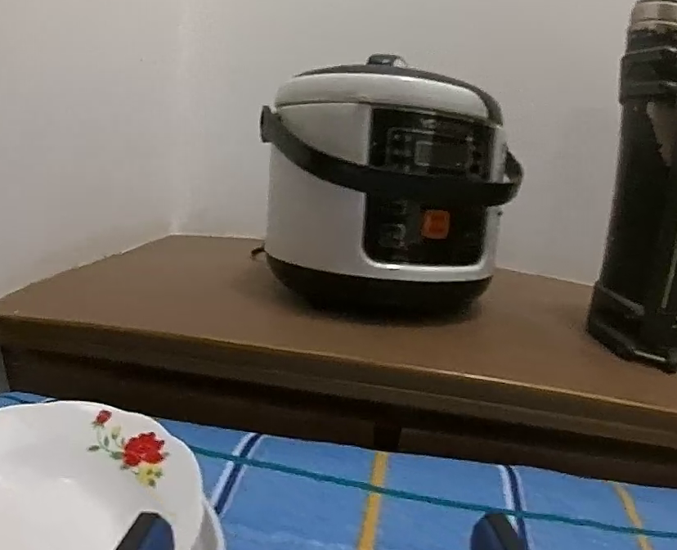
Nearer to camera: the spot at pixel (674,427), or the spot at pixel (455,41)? spot at pixel (674,427)
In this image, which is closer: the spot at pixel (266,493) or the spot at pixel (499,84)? spot at pixel (266,493)
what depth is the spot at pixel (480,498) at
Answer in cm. 24.7
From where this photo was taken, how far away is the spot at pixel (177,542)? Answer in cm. 15.8
